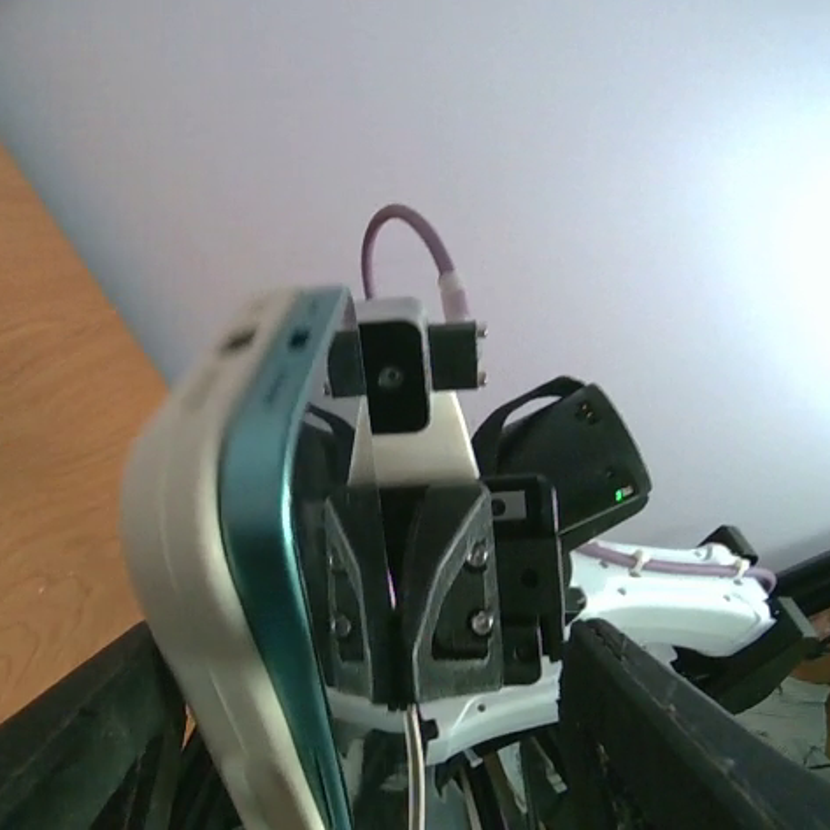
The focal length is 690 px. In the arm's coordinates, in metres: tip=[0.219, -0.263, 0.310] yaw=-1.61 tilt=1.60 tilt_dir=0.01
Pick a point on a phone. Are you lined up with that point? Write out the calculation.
Phone: pixel (214, 536)
Spot straight below the gripper: left of the picture
Offset right in the picture ≈ -0.035 m (as if seen from straight overhead; perspective puts the point's pixel right of the landing spot)
Offset up in the picture ≈ -0.020 m
Picture right, in the arm's axes = (cos(yaw), sin(yaw)) = (cos(-1.61), sin(-1.61)) = (-0.039, -0.999)
Picture up, in the arm's axes = (-sin(yaw), cos(yaw)) = (0.999, -0.039)
Move = offset right * picture right + offset up * picture up = -0.035 * (-0.039, -0.999) + (-0.020) * (0.999, -0.039) = (-0.019, 0.036) m
Target = tip + move = (0.219, -0.263) + (-0.019, 0.036) = (0.200, -0.227) m
Distance to move = sqrt((-0.019)^2 + 0.036^2) = 0.041 m
Lined up (within 0.02 m)? 0.041 >= 0.02, so no
